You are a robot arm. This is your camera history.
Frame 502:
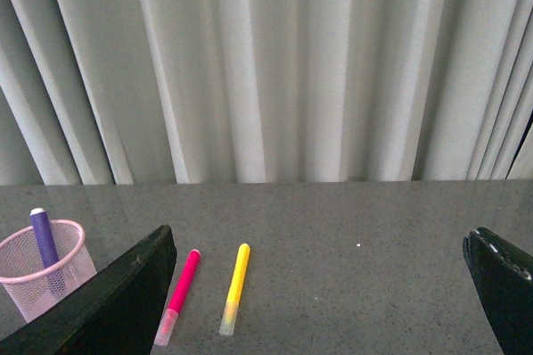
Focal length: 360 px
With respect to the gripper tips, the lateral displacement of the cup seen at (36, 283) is 255 mm left.
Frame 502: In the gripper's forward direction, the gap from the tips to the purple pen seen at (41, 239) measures 215 mm.
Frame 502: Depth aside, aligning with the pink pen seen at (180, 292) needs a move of 135 mm left and 282 mm down.
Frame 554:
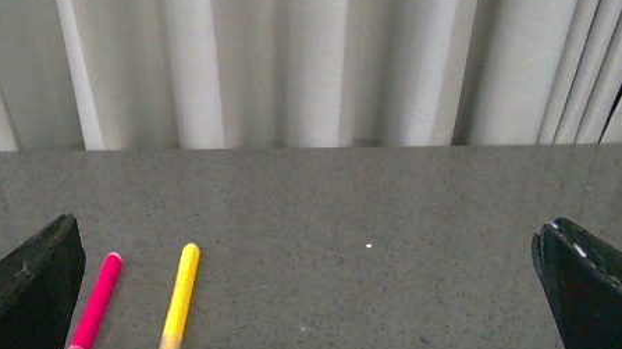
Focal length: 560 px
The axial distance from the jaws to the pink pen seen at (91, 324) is 206 mm.
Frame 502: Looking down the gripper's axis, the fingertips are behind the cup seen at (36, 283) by 162 mm.
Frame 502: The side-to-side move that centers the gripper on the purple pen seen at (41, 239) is 280 mm left.
